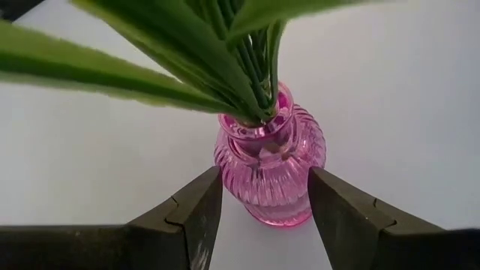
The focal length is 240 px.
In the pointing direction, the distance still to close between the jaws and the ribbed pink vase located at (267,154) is 0.012 metres.
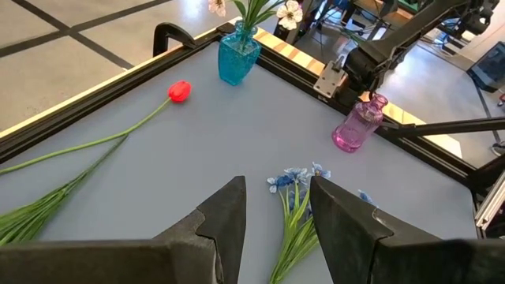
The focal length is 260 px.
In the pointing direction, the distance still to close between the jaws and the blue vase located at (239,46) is 0.443 metres.
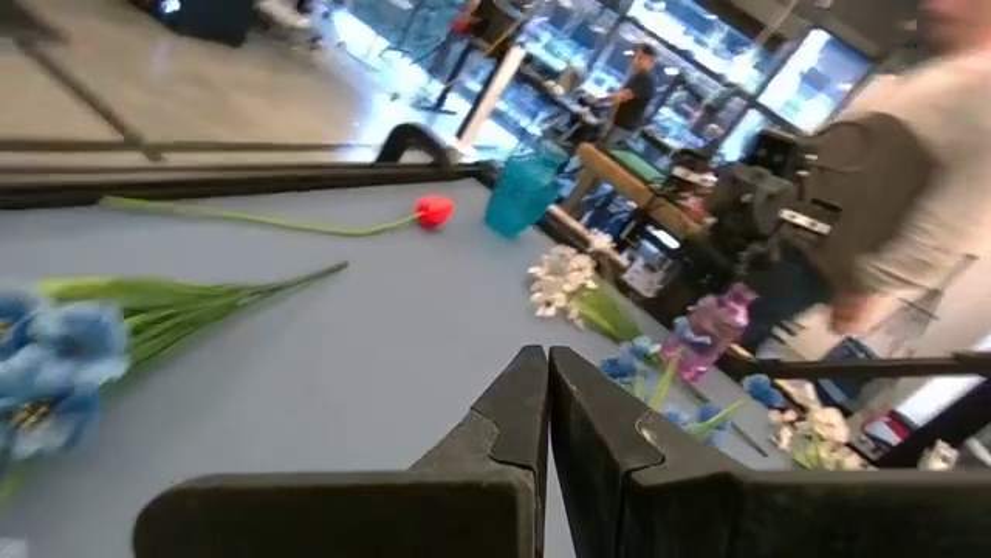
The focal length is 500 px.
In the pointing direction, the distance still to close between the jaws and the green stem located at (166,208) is 0.245 metres.
